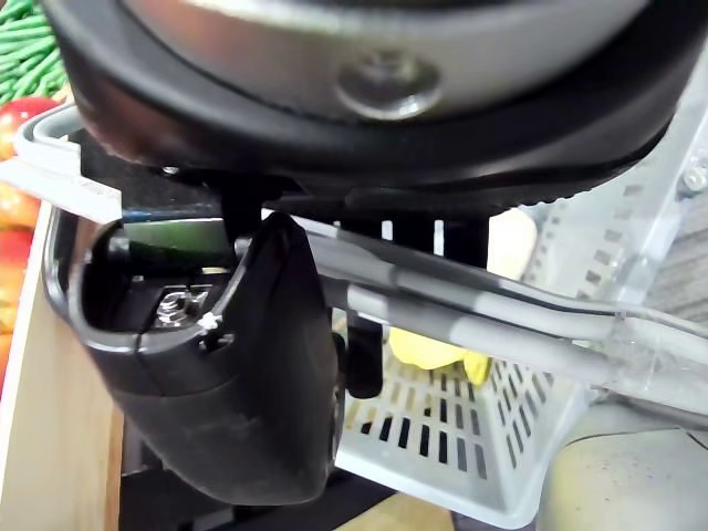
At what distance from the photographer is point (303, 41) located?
0.041m

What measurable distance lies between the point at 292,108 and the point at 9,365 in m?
0.263

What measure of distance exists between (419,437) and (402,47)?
0.269 meters

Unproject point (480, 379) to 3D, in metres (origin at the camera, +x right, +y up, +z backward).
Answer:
(0.108, -0.099, -0.301)

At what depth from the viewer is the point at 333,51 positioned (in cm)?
4.1

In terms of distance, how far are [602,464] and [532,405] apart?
0.085 m

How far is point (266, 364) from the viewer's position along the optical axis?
0.180 feet

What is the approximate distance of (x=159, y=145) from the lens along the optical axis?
0.169 ft

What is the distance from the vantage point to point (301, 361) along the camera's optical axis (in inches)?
2.56

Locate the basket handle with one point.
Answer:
[499,316]

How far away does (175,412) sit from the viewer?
5.1 cm

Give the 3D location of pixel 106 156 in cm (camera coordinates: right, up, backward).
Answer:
(-4.9, 2.2, -6.4)

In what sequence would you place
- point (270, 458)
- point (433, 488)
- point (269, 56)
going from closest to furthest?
point (269, 56) → point (270, 458) → point (433, 488)

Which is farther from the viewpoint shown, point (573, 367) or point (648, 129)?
point (573, 367)

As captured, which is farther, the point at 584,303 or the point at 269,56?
the point at 584,303

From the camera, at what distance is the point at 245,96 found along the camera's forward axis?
0.153 ft

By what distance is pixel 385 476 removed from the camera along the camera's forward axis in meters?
0.230

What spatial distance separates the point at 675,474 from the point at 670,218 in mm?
112
